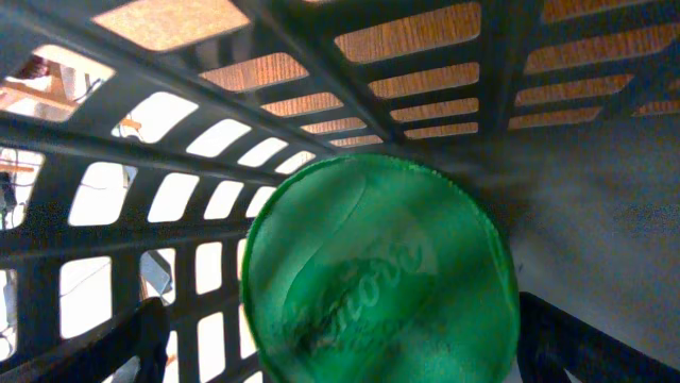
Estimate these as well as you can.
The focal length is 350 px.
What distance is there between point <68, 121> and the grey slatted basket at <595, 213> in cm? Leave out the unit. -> 17.1
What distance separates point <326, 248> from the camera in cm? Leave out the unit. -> 8.1
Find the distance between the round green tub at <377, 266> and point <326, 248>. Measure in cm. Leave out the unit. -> 1.3
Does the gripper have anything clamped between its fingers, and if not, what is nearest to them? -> It doesn't appear to have anything clamped, but a round green lidded item is between its fingers.
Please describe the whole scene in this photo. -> A round green item with raised lettering on its top is inside a dark plastic basket with slatted sides. Dark gripper fingers show at the lower left and lower right. Through the slats there is a brown textured surface and a bright, cluttered area with cables.
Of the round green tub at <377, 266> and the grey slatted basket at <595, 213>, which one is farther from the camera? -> grey slatted basket
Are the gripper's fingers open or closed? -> The gripper's fingers are open.
